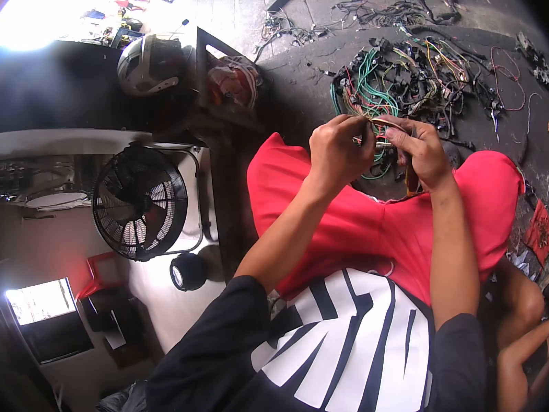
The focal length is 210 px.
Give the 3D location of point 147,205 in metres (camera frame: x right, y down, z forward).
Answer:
(-0.602, -0.001, 0.881)

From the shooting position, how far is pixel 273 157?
44.3cm

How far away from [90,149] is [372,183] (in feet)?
4.47

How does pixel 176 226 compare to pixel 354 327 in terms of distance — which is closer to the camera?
pixel 354 327

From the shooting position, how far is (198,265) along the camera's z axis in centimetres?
104.0

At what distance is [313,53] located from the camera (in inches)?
32.61

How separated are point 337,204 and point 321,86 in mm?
702

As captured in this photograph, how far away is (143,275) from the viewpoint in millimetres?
1763

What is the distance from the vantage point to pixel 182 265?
103.2cm

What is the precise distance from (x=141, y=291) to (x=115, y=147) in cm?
168.9

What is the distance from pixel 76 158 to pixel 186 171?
2.460 ft

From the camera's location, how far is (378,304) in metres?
0.28

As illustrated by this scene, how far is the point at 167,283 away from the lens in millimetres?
1517

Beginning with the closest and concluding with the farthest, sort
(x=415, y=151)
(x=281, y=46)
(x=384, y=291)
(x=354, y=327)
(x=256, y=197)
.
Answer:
(x=415, y=151)
(x=354, y=327)
(x=384, y=291)
(x=256, y=197)
(x=281, y=46)

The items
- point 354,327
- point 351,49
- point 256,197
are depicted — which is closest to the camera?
point 354,327

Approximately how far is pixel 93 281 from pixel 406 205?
277.1 centimetres

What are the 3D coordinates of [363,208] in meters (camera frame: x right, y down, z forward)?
(0.166, 0.004, 0.372)

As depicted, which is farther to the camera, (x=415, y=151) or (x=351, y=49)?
(x=351, y=49)

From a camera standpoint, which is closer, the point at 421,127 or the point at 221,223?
the point at 421,127

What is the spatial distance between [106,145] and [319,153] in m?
1.08

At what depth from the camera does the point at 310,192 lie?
0.943ft

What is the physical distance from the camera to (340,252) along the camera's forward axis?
1.183 ft

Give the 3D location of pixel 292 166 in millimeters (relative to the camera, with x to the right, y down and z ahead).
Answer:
(37, -81, 427)
